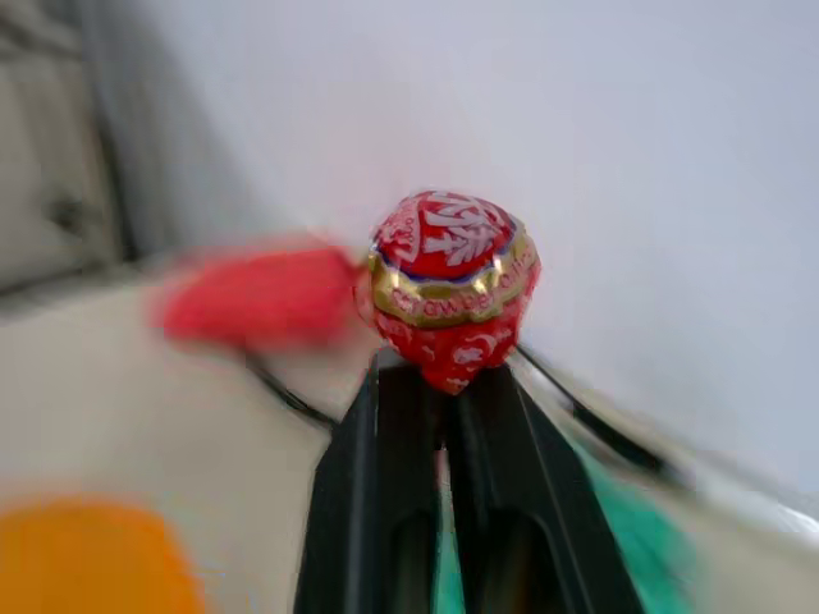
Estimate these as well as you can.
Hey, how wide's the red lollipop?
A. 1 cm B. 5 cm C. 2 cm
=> C
